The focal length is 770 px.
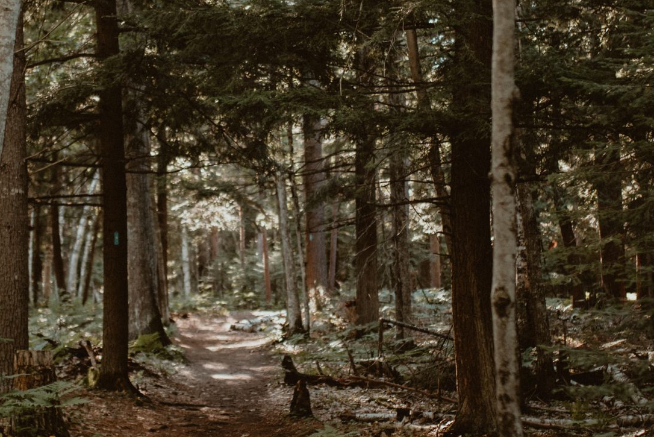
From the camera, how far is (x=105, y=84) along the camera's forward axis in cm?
1262

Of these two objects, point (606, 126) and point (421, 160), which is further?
point (421, 160)

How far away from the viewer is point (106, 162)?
44.8ft

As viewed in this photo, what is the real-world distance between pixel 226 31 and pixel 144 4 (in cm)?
463

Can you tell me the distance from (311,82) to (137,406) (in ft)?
21.4

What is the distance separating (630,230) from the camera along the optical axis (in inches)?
283

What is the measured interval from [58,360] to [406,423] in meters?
7.59

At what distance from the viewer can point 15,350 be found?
32.7 ft

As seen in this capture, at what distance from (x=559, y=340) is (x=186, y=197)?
18.5 meters

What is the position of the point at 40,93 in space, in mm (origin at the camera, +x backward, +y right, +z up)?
(-14511, -5619, 2455)

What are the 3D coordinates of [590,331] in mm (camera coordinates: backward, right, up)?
(-6629, 2107, -920)

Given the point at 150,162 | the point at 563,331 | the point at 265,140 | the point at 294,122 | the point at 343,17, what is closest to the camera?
the point at 563,331

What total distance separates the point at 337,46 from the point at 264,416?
6.67 metres

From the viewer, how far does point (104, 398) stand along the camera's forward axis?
13.3 meters

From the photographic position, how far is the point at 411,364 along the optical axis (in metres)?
16.5

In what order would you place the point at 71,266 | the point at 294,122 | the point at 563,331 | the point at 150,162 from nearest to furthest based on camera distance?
the point at 563,331
the point at 294,122
the point at 150,162
the point at 71,266

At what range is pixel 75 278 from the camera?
33.1 m

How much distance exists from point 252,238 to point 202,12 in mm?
51297

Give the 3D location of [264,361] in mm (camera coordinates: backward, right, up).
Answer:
(-21363, -1792, -3944)

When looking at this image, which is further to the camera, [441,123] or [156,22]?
[156,22]

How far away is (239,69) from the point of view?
36.6ft

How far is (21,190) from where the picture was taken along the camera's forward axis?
10310mm

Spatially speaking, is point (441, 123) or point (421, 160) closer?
point (441, 123)
